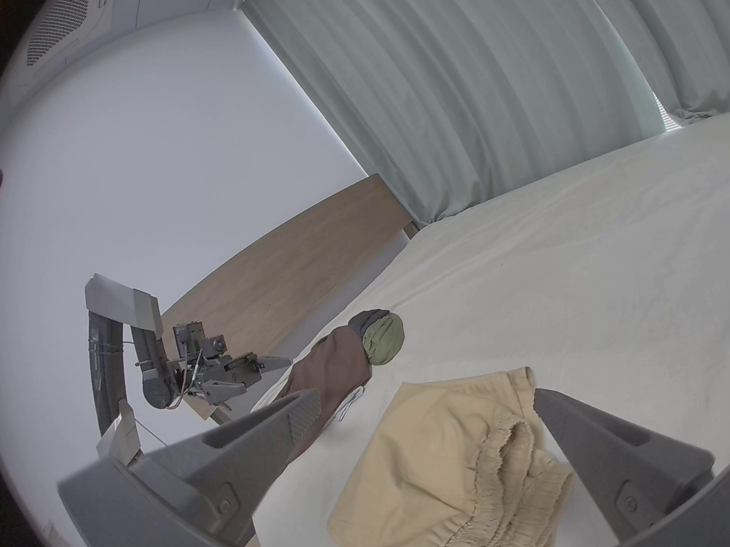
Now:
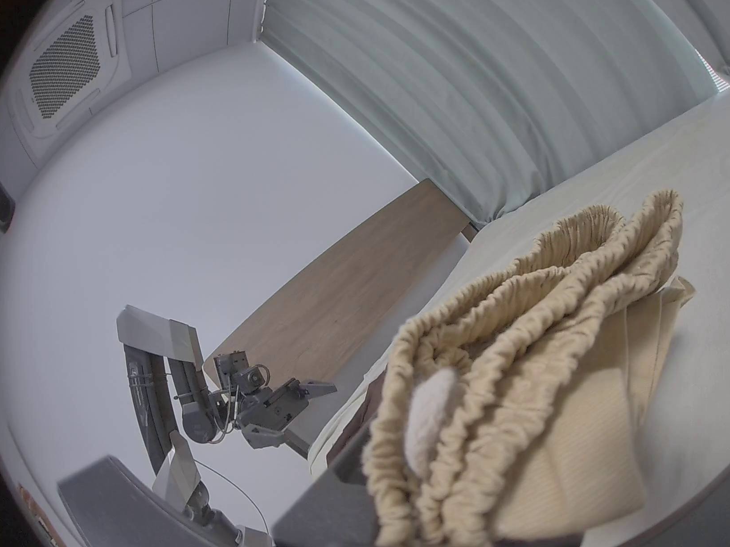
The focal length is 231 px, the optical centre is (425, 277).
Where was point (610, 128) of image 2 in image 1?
[552, 151]
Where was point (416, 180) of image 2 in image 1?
[366, 174]
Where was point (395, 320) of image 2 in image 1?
[328, 308]
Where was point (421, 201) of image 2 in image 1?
[367, 196]
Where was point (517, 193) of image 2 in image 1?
[458, 200]
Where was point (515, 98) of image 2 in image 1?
[469, 111]
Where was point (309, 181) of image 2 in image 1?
[259, 163]
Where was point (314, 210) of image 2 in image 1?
[260, 192]
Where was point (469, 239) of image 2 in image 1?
[409, 236]
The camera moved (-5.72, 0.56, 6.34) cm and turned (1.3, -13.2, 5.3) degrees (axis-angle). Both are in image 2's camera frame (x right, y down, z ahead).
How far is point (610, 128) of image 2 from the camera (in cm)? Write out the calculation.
Same point in image 1: (552, 151)
Lens distortion: too large to triangulate
Estimated depth ≈ 69.0 cm
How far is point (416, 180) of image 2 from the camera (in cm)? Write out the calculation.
Same point in image 1: (366, 174)
Lens distortion: small
Without the rotation = (366, 174) rotated by (-1.3, 13.2, -5.3) degrees = (412, 187)
Parallax in y = 187 − 180 = 7 px, too small to triangulate
Estimated depth ≈ 141.6 cm
